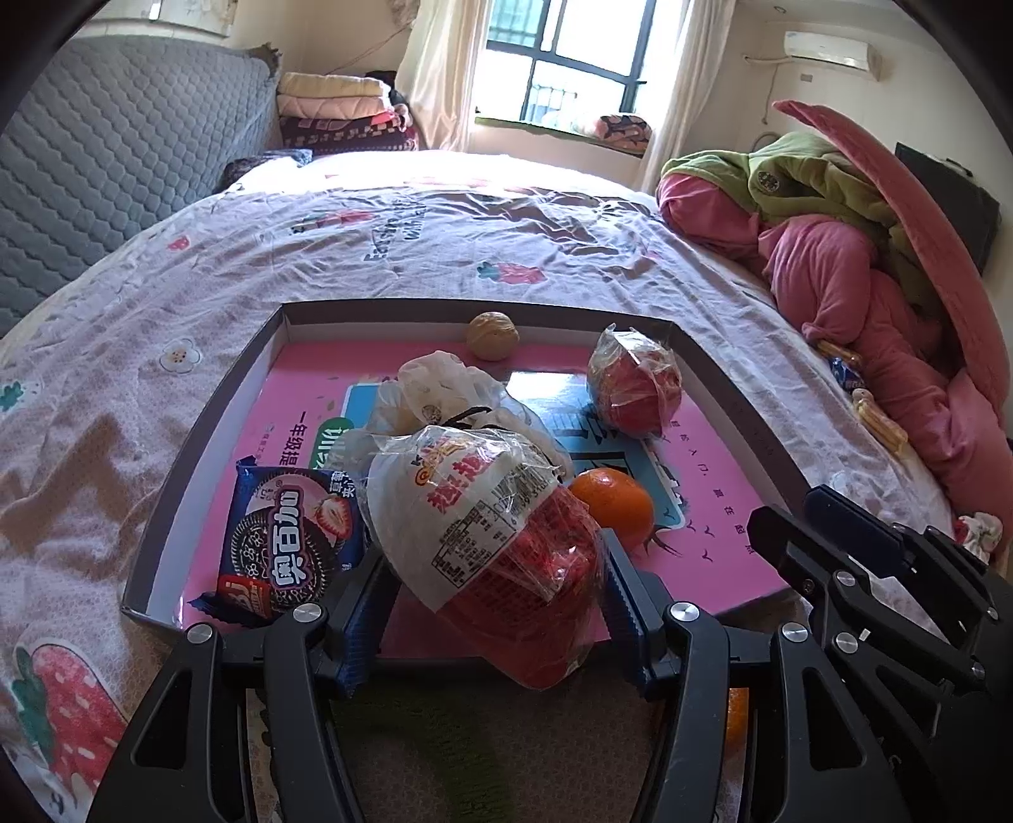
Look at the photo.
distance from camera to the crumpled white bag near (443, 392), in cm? 14.6 centimeters
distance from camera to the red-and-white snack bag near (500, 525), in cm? 8.4 centimeters
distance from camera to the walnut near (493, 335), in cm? 24.3 centimeters
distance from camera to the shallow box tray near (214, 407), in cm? 15.7 centimeters
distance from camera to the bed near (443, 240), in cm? 41.6 centimeters
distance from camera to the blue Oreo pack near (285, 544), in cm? 10.8 centimeters
